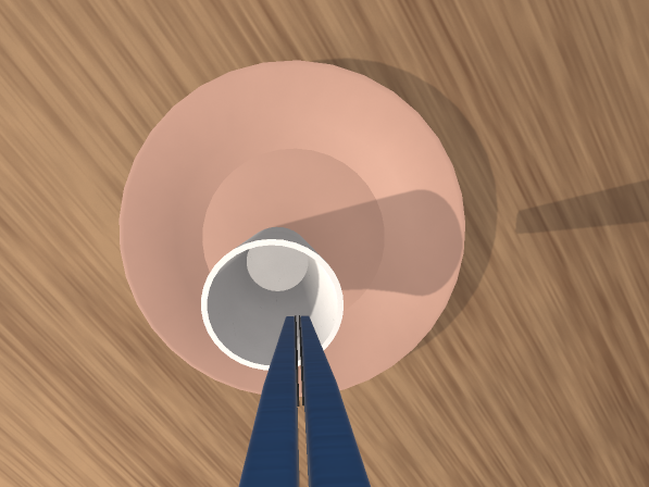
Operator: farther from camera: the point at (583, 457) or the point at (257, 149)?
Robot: The point at (583, 457).
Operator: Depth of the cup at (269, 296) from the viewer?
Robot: 25.0 cm.
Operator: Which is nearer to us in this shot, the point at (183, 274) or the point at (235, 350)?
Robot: The point at (235, 350).
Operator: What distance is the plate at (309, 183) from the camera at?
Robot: 24.7 cm.
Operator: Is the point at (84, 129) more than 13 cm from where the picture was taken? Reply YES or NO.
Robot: YES.
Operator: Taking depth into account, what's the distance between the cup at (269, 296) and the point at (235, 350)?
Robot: 6.9 cm.
